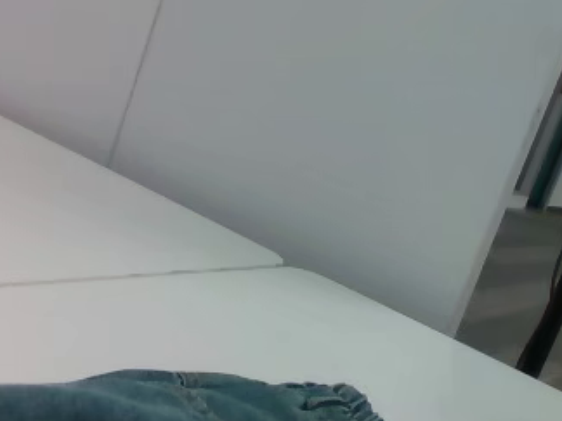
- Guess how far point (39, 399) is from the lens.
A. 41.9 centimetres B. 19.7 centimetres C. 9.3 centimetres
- A
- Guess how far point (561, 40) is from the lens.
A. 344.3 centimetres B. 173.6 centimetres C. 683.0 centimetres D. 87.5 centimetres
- D
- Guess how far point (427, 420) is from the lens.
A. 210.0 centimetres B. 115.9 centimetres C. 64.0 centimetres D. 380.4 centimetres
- C
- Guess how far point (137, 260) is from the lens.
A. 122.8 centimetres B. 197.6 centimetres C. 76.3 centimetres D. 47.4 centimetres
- C
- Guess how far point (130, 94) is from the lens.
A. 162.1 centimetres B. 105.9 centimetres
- B
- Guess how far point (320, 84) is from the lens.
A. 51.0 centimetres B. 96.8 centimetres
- B
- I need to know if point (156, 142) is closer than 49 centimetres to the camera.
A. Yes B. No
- B
